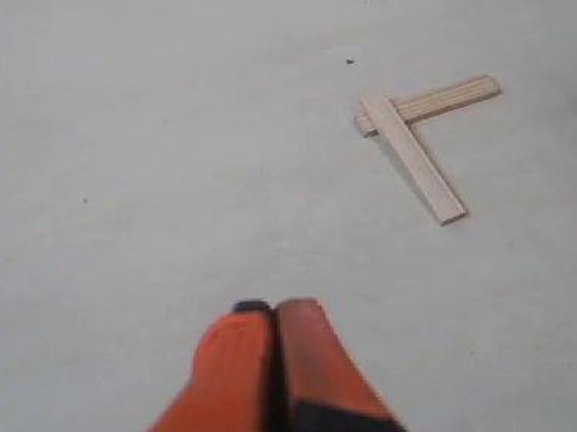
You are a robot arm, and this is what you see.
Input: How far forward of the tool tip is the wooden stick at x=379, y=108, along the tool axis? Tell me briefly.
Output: 16.3 inches ahead.
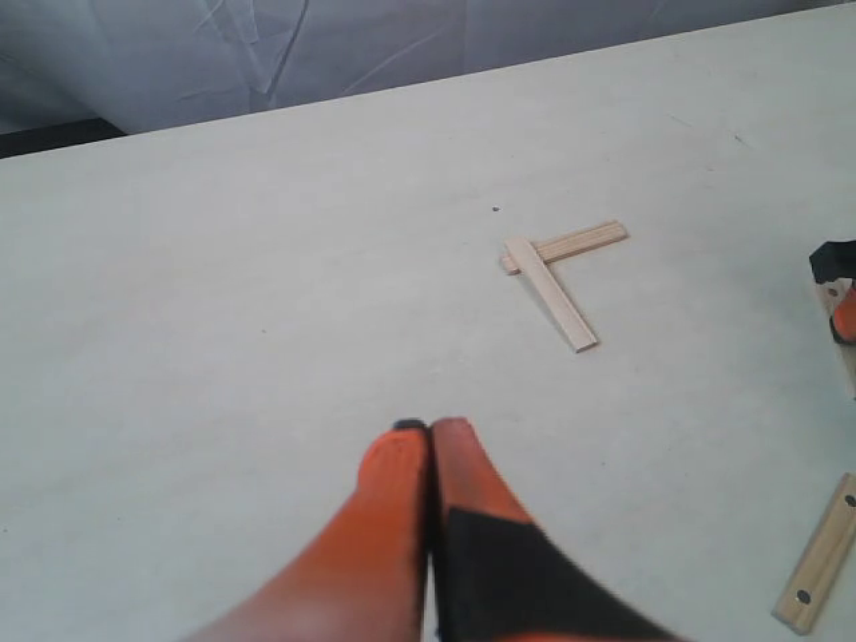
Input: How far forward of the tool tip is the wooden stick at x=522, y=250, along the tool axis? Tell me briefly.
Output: 16.3 inches ahead.
